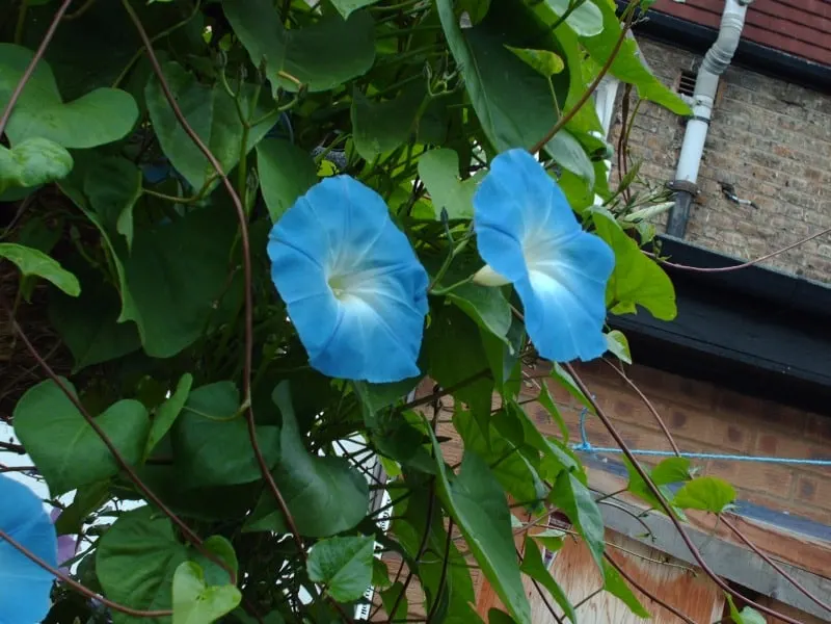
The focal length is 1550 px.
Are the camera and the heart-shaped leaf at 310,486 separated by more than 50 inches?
No.
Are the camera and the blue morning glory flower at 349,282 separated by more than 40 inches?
No.
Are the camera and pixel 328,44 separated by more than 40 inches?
No.
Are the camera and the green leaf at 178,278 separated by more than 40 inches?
No.
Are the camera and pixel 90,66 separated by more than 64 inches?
No.
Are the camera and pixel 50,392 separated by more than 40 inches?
No.
